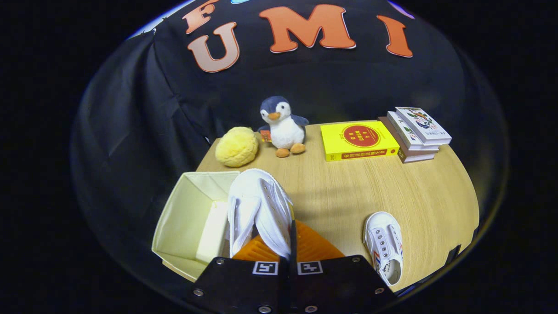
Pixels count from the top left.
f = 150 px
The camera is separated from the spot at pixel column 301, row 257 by 0.076 m.
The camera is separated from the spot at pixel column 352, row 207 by 0.330 m.
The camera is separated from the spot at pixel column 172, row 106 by 0.762 m.
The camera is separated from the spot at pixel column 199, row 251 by 0.315 m.
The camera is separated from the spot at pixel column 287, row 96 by 0.661 m.
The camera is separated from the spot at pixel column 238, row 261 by 0.065 m.
